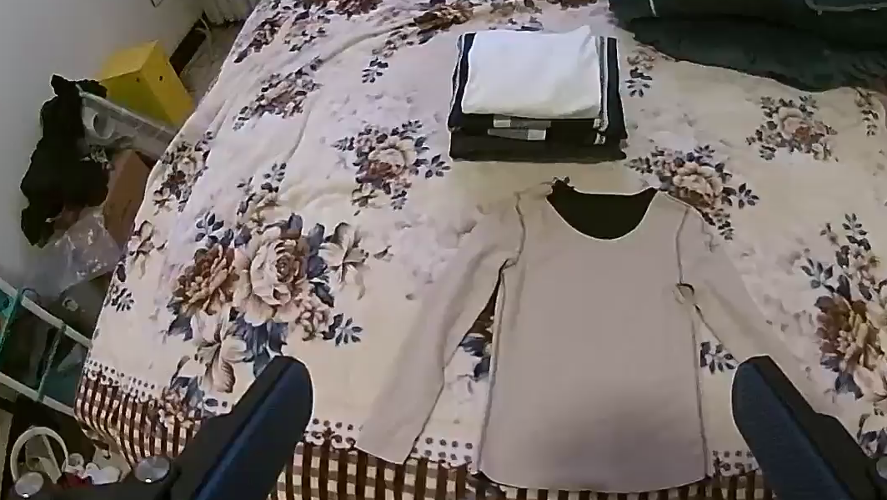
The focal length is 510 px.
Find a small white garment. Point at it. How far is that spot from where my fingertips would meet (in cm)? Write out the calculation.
Where the fingertips would meet: at (519, 331), depth ≈ 13.1 cm
Small white garment: at (522, 73), depth ≈ 79.3 cm
Ahead = object depth − fingertip depth = 79.3 − 13.1 = 66.2 cm
Right of the fingertips ≈ 0.4 cm
Down from the fingertips ≈ -23.3 cm
Distance = √(ahead² + right² + down²) = √(66.2² + 0.4² + (-23.3)²) = 70.2 cm
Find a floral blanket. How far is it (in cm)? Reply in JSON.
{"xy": [304, 209], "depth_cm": 81.7}
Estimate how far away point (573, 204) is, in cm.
81.2
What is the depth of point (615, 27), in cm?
106.8
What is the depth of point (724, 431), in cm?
59.0
